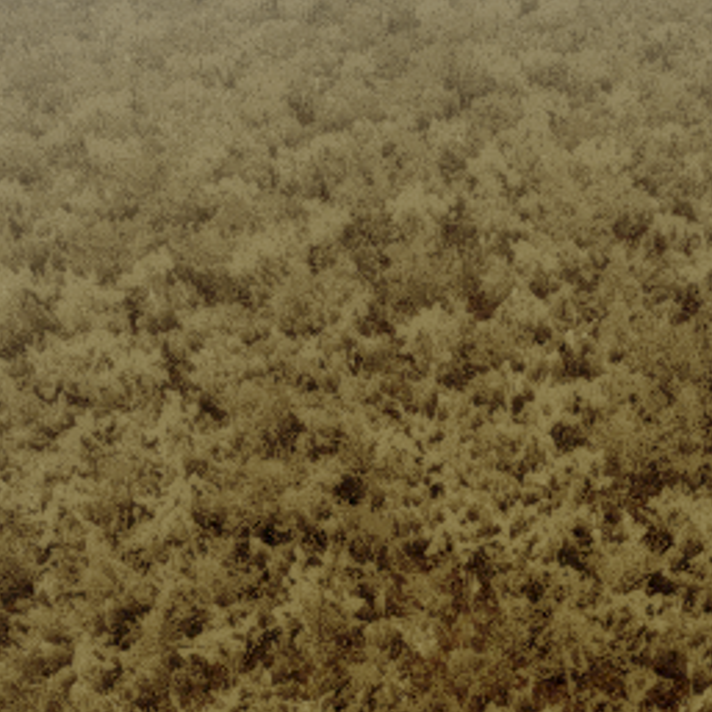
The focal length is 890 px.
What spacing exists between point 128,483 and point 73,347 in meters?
1.50

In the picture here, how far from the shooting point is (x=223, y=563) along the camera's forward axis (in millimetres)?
6547

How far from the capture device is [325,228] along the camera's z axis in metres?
8.58

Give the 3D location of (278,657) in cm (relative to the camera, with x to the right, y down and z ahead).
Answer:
(-46, 196, 610)

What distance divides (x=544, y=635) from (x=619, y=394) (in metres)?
2.19

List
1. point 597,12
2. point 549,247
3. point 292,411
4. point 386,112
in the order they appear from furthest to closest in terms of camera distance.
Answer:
point 597,12 → point 386,112 → point 549,247 → point 292,411

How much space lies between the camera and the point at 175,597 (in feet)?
20.8

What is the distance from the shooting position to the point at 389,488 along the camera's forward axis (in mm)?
6560

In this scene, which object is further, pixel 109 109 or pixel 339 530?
pixel 109 109

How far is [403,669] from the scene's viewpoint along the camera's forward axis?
588cm

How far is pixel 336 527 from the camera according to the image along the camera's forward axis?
6498mm

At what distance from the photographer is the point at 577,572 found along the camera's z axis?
570 centimetres

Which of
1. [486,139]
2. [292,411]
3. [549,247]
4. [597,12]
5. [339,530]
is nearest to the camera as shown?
[339,530]

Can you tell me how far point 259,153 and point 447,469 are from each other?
4857mm

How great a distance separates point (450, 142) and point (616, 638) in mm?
5887

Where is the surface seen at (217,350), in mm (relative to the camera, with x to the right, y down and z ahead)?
(-1112, -73, 7726)

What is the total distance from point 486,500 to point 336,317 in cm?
249

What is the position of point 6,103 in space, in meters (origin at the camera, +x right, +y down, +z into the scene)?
(-4.15, -3.11, 11.32)

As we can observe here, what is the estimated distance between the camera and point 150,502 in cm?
669

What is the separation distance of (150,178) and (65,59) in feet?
11.4

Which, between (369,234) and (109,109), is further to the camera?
(109,109)

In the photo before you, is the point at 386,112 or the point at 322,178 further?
the point at 386,112

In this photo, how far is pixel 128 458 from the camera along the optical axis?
7.29 metres
